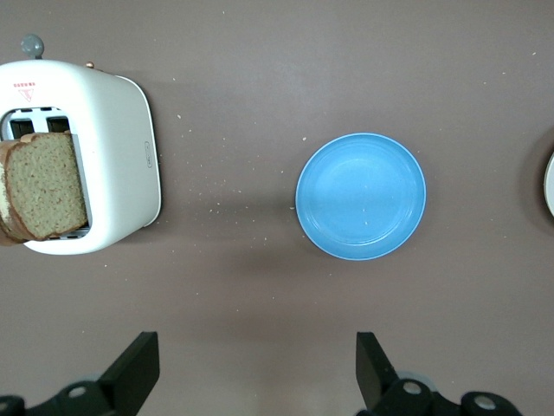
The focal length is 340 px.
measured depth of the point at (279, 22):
48 centimetres
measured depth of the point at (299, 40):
49 centimetres
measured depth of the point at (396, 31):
48 centimetres
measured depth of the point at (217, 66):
50 centimetres
